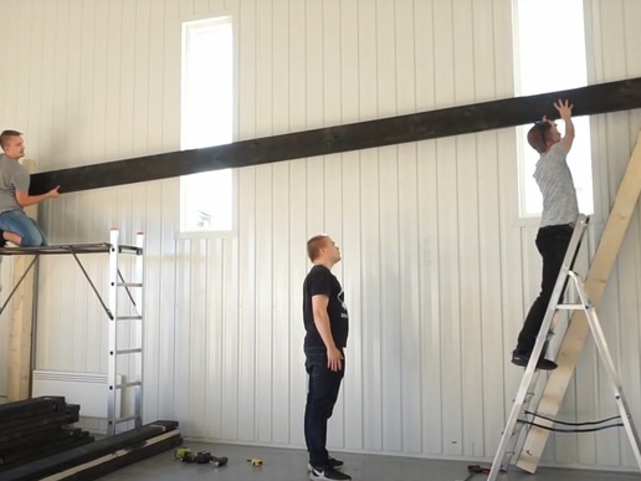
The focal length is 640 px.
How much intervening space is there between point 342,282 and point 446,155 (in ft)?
4.53

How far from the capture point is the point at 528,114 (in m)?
4.73

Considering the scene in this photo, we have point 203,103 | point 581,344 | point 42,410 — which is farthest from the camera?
point 203,103

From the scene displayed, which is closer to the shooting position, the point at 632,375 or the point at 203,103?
the point at 632,375

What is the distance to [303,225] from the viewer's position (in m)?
5.69

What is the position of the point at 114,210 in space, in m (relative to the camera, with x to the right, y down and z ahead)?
(-2.06, -0.30, 6.52)

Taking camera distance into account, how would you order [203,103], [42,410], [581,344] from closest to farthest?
[581,344] → [42,410] → [203,103]

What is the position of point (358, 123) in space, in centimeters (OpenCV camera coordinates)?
(32, -98, 536)

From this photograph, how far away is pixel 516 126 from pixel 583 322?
5.13 ft

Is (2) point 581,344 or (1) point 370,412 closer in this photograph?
(2) point 581,344

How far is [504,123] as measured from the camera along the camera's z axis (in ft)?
15.8

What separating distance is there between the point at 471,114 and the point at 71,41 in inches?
172

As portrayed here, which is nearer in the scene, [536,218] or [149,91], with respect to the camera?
[536,218]

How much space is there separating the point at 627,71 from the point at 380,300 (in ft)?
8.59

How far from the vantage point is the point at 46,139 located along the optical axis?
689cm

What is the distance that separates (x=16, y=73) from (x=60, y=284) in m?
2.40

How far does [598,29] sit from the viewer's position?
483 cm

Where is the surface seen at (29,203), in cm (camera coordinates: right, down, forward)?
(-269, -35, 605)

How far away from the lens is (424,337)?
204 inches

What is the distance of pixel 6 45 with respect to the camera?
7195mm

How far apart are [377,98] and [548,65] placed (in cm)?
142

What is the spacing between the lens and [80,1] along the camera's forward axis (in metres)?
6.82

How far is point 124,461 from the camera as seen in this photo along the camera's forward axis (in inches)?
203
